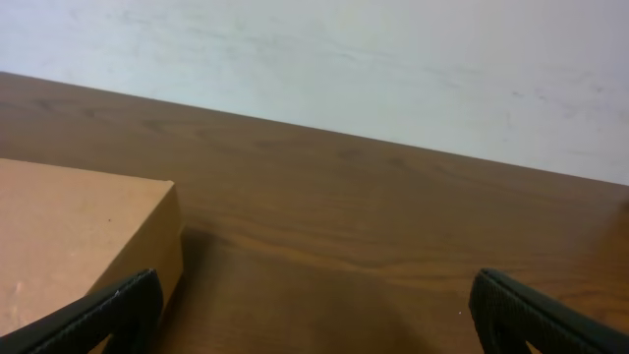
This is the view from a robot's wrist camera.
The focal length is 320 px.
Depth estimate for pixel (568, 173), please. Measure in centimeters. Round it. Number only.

61

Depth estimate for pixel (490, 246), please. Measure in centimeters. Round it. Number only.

39

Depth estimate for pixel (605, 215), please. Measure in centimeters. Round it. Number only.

50

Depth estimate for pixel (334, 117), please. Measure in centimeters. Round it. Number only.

59

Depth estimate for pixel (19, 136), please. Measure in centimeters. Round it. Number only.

44

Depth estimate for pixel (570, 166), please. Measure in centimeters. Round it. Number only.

60

